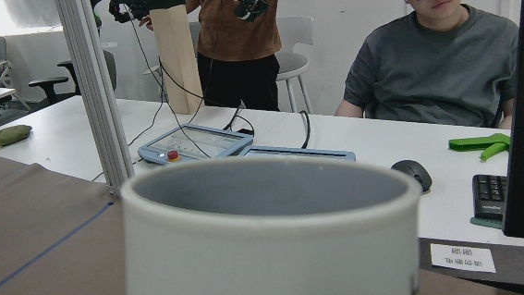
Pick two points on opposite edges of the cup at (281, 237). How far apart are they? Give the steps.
Physical size ≈ 6.6 cm
Edge pixels: (125, 237), (416, 237)
Size in the image = 416 - 125 = 291 px
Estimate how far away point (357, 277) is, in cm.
8.1
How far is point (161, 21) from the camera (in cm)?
151.9
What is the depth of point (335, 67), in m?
2.615
